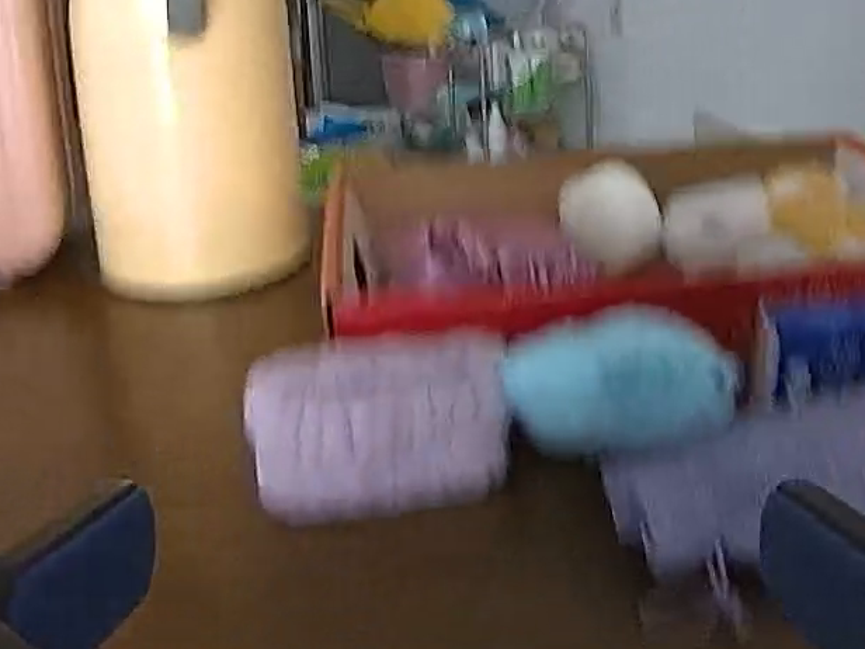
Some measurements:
(1) To slip past the blue plush toy without contact, should the gripper travel along the right or left part of the frame?
Solution: left
(2) If the image were cropped to keep only x >= width / 2, would the blue plush toy be cut out?
Solution: no
